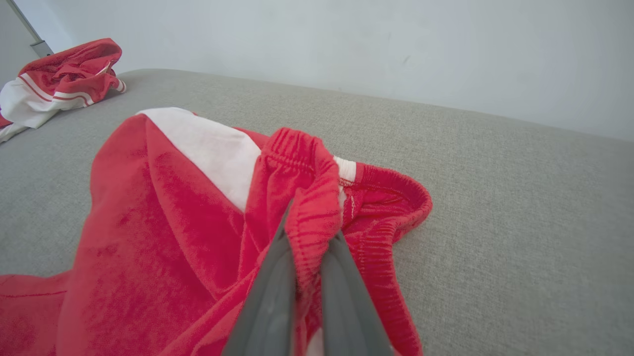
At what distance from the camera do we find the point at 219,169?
0.16 meters

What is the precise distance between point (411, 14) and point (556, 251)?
394 millimetres

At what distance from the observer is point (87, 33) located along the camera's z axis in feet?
2.42

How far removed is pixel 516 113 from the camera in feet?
1.32

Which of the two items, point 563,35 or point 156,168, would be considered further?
point 563,35

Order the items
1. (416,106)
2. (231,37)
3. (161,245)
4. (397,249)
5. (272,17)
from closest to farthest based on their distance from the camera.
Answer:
1. (161,245)
2. (397,249)
3. (416,106)
4. (272,17)
5. (231,37)

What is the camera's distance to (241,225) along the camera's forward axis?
142 mm

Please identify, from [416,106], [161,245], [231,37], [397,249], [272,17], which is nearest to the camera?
[161,245]

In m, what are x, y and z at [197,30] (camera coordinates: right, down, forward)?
(-0.293, -0.404, 0.567)

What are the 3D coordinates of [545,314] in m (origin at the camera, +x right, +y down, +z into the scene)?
(0.129, 0.067, 0.133)

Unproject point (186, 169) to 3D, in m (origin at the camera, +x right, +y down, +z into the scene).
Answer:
(-0.085, -0.018, 0.154)

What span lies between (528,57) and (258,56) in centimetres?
50.5

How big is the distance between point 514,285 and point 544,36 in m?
0.39

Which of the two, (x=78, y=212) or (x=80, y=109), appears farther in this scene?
(x=80, y=109)

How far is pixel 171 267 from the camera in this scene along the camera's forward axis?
136 millimetres

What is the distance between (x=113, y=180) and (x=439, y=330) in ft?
0.73

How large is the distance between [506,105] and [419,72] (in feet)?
0.51

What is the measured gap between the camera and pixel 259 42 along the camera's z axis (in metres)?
0.52

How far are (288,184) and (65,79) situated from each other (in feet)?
1.52

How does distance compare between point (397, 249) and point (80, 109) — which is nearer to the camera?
point (397, 249)

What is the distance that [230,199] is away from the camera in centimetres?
15.0

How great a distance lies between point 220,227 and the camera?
14.3 cm

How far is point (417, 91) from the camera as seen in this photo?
44.9 centimetres
